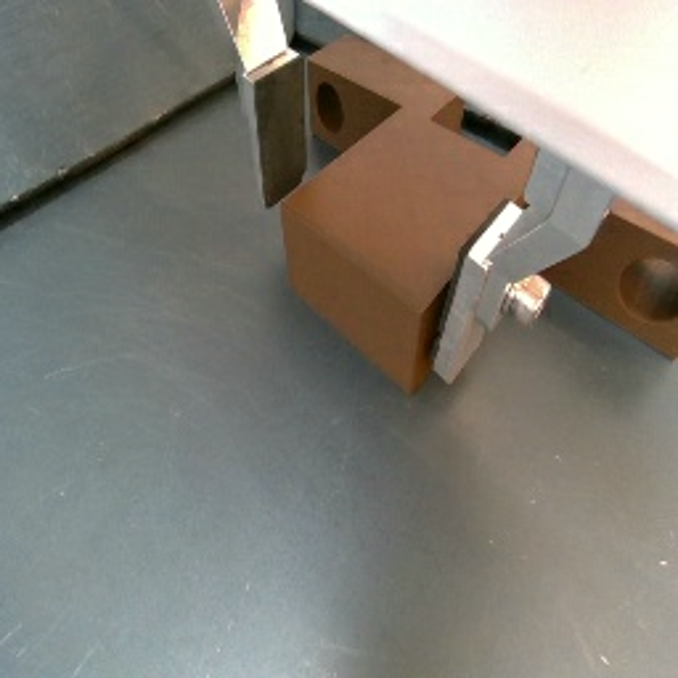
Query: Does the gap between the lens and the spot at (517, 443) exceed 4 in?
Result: Yep
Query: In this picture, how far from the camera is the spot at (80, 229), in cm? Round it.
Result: Around 19 cm
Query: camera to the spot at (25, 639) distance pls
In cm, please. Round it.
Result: Around 11 cm
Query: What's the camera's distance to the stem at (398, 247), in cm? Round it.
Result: Around 13 cm
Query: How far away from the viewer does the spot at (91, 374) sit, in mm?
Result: Around 148 mm
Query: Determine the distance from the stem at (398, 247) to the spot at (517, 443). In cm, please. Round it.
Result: Around 6 cm
